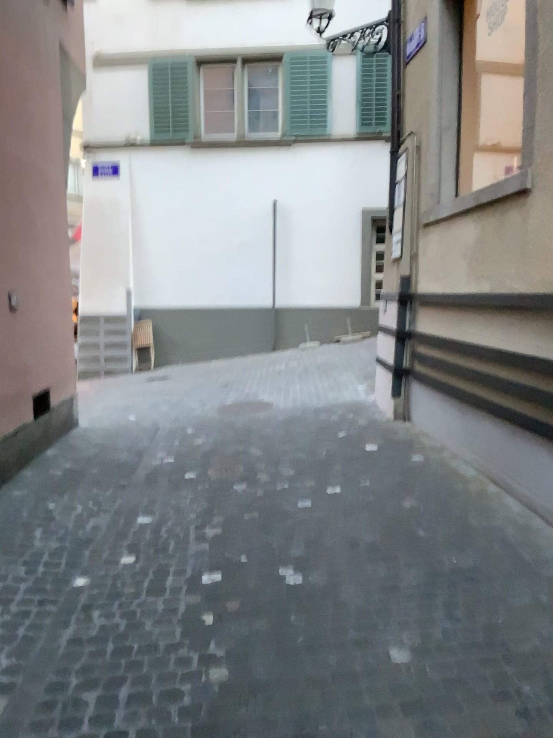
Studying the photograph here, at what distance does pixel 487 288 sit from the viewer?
13.6 feet

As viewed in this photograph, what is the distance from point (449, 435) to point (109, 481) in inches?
107

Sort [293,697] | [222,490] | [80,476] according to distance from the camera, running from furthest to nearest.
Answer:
[80,476]
[222,490]
[293,697]

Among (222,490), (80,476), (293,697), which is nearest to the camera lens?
(293,697)

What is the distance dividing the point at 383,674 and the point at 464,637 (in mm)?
427

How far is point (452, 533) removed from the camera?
3.54m

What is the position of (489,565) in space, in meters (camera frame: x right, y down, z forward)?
(1.09, 1.04, 3.14)

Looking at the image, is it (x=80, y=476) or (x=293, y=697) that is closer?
(x=293, y=697)

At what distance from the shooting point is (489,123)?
4039 millimetres

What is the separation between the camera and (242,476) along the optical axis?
16.0 feet

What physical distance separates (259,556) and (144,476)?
5.98ft

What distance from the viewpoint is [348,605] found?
9.28 feet

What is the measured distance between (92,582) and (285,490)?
168cm

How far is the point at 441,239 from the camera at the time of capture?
4984mm

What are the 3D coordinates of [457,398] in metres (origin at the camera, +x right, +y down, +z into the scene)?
(1.40, 0.28, 4.73)

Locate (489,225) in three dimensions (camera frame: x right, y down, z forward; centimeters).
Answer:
(144, -91, 413)

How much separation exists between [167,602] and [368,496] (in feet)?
5.81

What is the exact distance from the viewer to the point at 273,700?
2213mm

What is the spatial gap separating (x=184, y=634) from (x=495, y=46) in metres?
3.84

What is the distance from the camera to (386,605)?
281 centimetres

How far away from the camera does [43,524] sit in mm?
3959
